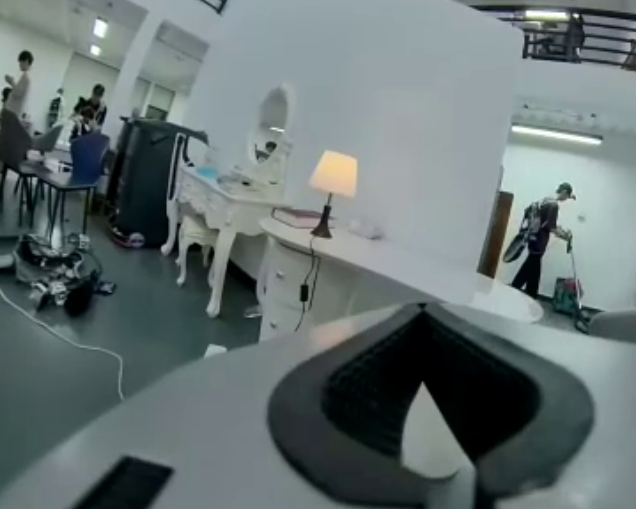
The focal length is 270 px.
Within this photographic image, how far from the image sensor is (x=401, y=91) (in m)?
1.276

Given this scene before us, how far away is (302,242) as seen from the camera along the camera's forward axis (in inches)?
41.17

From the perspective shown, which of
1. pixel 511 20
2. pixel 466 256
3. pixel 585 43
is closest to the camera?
pixel 466 256

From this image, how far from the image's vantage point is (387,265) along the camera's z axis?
959mm

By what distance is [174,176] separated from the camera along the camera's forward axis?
7.715ft

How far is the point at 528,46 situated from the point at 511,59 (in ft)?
7.226

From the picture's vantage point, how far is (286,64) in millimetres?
1958

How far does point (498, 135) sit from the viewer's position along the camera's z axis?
96.4cm

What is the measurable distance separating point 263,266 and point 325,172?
1.219 meters

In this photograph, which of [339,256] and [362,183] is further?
[362,183]

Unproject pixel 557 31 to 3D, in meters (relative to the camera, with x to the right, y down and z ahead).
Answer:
(2.589, -2.464, 1.480)

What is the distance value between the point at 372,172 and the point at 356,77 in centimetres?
68.3

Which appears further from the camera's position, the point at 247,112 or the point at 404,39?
the point at 247,112

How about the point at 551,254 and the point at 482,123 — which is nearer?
the point at 482,123

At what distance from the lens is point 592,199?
222.7cm

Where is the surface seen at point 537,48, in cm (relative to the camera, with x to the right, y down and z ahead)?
(241.6, -230.3, 173.5)

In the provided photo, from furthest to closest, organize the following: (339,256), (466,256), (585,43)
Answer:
(585,43)
(466,256)
(339,256)

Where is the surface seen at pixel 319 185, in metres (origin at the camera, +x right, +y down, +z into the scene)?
(0.000, -0.277, 1.093)

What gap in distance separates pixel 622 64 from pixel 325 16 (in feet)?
10.204

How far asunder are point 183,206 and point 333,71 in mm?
1663

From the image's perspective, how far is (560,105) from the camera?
1696mm

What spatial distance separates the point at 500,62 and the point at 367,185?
1.008 meters

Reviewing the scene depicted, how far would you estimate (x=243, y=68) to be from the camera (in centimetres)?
242.1
